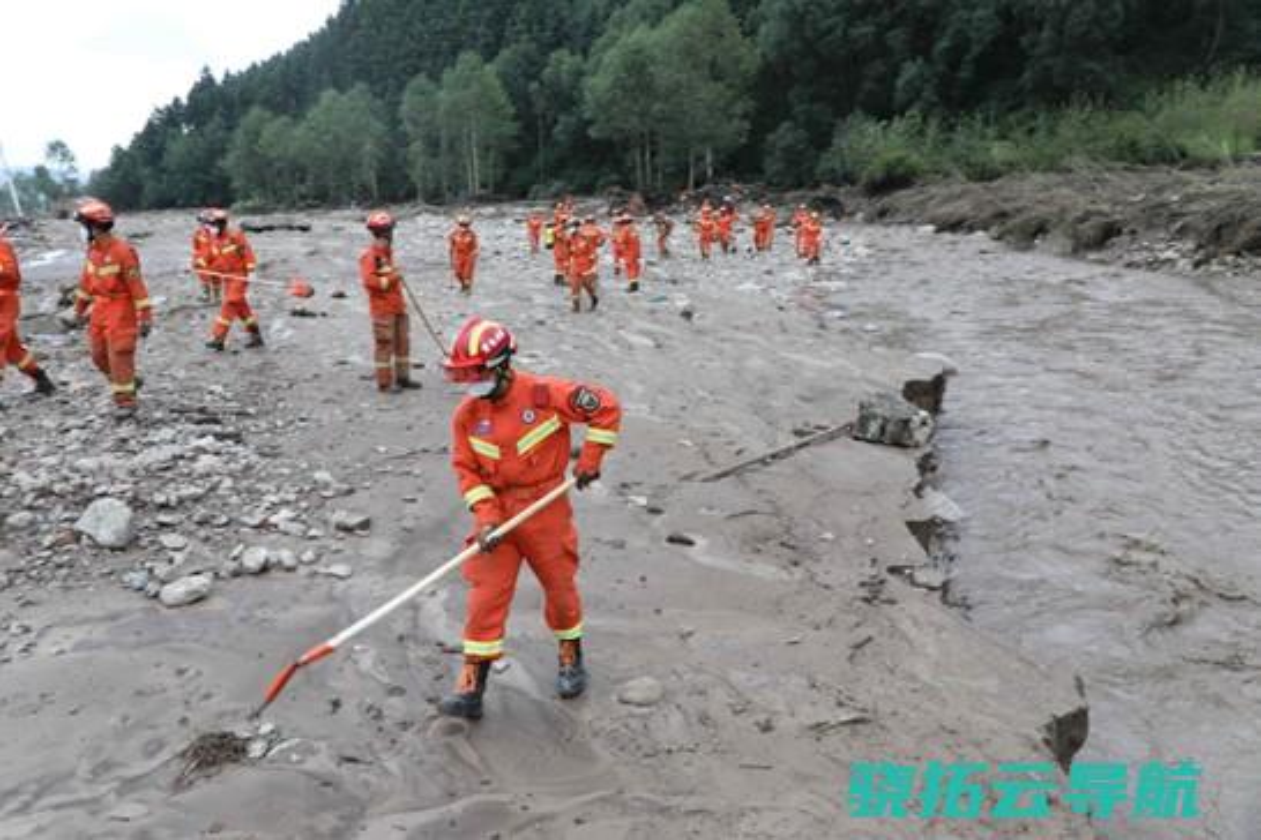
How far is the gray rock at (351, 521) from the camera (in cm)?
600.8
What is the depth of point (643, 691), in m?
4.340
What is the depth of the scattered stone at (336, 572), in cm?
544.9
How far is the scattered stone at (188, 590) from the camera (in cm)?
507.4
